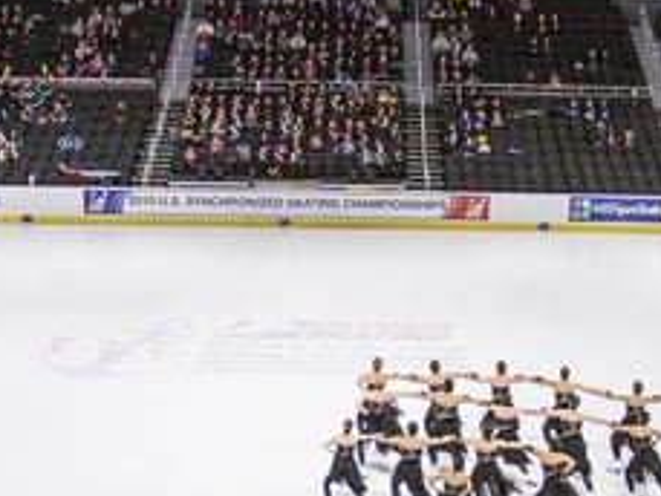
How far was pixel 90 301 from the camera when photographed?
19012mm

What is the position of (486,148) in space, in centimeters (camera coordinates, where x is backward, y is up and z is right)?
(-2560, 215, 333)

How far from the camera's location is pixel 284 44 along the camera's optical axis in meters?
28.0

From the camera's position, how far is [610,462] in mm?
14240

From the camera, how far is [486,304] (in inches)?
760

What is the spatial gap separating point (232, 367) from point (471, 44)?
14.7 m

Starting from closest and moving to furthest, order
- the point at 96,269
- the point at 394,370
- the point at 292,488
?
the point at 292,488 → the point at 394,370 → the point at 96,269

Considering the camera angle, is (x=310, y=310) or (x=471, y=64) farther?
(x=471, y=64)

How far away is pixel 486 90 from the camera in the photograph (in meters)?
27.4

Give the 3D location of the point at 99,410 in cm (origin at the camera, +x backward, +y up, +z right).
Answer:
(-1489, -197, -283)

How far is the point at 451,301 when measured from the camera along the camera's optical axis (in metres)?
19.4

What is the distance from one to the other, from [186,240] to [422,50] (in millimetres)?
9112

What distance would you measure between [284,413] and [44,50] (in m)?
16.1

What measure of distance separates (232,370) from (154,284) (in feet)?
13.8

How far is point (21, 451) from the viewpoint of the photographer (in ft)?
45.2

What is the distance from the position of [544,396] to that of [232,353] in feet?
14.0

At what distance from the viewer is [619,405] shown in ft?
51.0

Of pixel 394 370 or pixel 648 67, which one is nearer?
pixel 394 370

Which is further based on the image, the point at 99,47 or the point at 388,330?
the point at 99,47

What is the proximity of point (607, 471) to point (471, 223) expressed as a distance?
1081cm

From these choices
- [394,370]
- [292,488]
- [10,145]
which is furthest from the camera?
[10,145]

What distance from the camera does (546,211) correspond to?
24.4m

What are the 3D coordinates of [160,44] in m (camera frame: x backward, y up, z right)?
(-28.50, 4.92, -4.12)
